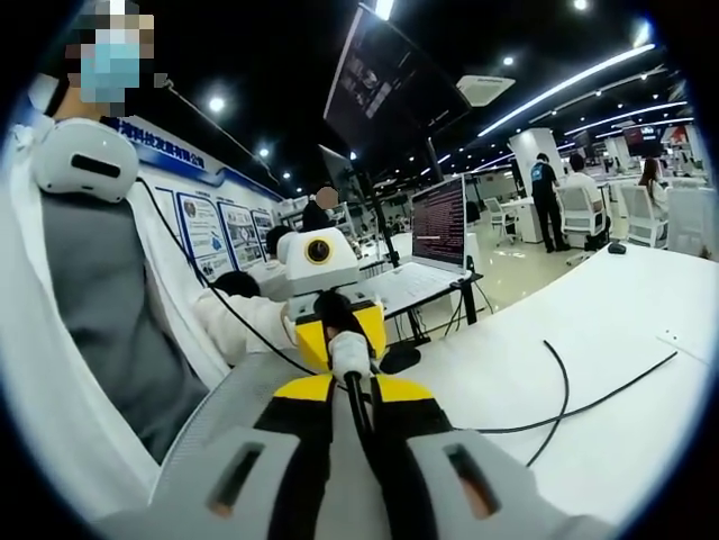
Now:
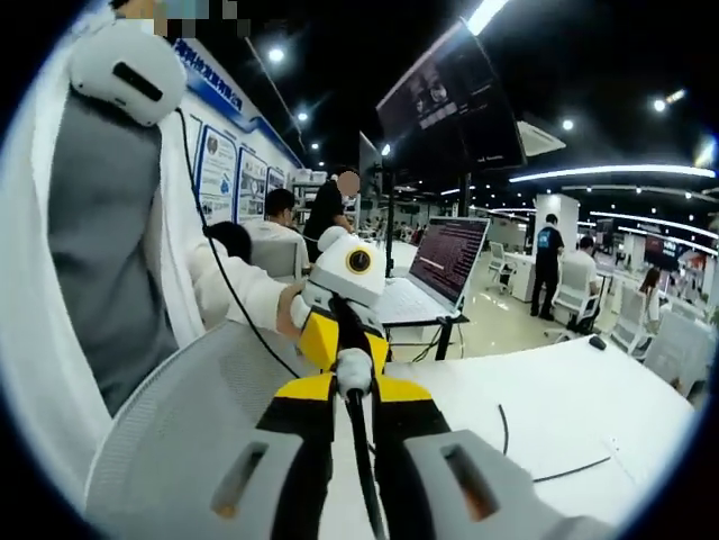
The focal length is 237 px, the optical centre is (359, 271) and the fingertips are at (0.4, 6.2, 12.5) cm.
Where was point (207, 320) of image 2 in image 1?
[232, 359]
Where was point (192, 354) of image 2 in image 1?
[225, 391]
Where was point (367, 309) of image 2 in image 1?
[354, 286]
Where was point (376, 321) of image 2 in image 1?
[367, 293]
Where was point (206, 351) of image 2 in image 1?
[238, 385]
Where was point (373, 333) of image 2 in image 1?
[363, 307]
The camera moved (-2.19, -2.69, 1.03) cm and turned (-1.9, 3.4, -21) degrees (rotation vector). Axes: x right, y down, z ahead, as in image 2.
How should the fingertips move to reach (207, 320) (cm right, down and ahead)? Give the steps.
Match in image 1: (232, 359)
Lens distortion: too large to triangulate
Depth by eye ≈ 27.0 cm
Right of the camera ≈ -20.7 cm
Down from the camera ≈ 6.6 cm
Offset = (right, down, depth) - fingertips = (-20.7, 6.6, 27.0) - (0.4, 6.2, 12.5) = (-21.1, 0.4, 14.5) cm
Between the fingers? no
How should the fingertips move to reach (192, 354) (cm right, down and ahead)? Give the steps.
Match in image 1: (225, 391)
Lens distortion: too large to triangulate
Depth by eye ≈ 19.9 cm
Right of the camera ≈ -18.1 cm
Down from the camera ≈ 9.1 cm
Offset = (right, down, depth) - fingertips = (-18.1, 9.1, 19.9) - (0.4, 6.2, 12.5) = (-18.5, 2.9, 7.4) cm
Between the fingers? no
